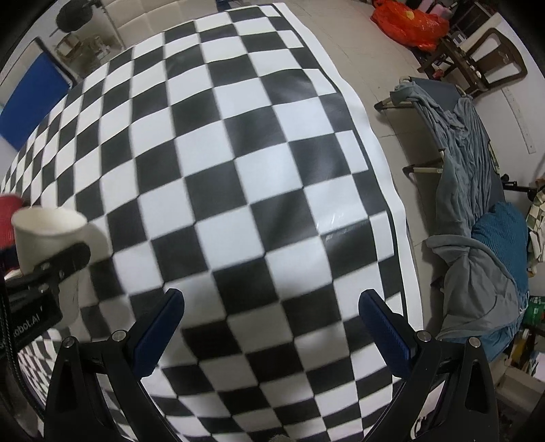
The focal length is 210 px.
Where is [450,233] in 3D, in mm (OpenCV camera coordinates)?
(899, 14, 764)

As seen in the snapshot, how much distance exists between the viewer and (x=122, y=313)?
0.529ft

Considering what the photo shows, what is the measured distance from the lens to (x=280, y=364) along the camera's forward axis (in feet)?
0.55

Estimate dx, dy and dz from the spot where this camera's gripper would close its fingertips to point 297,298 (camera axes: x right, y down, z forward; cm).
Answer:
(2.2, 2.1, 4.1)

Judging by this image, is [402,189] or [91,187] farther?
[402,189]

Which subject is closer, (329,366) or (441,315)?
(329,366)

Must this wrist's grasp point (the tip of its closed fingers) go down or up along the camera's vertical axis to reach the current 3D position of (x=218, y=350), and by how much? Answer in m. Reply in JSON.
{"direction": "down", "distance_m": 0.073}

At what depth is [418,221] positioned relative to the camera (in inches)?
39.07

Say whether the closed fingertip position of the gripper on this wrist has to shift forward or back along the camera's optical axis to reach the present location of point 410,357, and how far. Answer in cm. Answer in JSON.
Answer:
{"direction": "back", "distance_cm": 7.4}

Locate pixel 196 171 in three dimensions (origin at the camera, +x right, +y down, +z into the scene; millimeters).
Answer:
(-64, -51, 167)

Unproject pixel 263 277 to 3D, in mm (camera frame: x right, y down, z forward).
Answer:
(-6, 39, 169)

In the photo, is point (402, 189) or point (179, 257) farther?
point (402, 189)

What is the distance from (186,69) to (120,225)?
18.1cm

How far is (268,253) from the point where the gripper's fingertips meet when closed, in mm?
44

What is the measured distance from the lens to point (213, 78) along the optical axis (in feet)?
0.55

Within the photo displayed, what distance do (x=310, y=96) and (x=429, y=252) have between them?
1.25 m

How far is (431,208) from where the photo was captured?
39.27 inches

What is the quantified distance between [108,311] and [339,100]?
32.2 cm

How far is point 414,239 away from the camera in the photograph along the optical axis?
99.1 cm

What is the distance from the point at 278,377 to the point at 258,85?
28.7 centimetres

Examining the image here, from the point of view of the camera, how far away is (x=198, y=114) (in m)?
0.17

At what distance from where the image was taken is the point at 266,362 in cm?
16.8

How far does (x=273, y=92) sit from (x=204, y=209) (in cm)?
12.9

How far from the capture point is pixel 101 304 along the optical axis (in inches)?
6.29

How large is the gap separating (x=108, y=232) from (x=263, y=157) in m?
0.17
